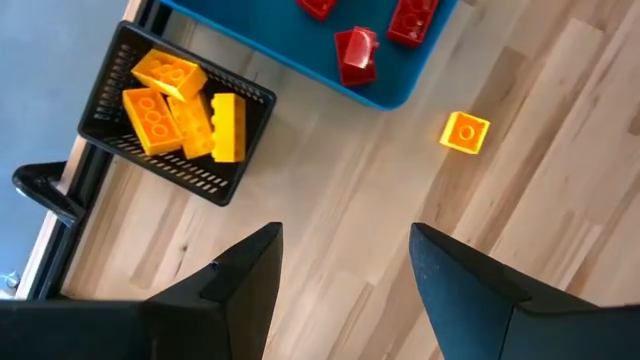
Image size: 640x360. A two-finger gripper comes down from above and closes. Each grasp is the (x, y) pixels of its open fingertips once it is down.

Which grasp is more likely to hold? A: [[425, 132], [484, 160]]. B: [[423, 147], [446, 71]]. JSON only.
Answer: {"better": "A", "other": "misses"}

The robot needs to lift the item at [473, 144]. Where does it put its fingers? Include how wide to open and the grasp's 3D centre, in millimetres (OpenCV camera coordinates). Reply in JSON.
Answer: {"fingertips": [[434, 124], [485, 143]], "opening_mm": 55, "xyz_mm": [138, -50, 324]}

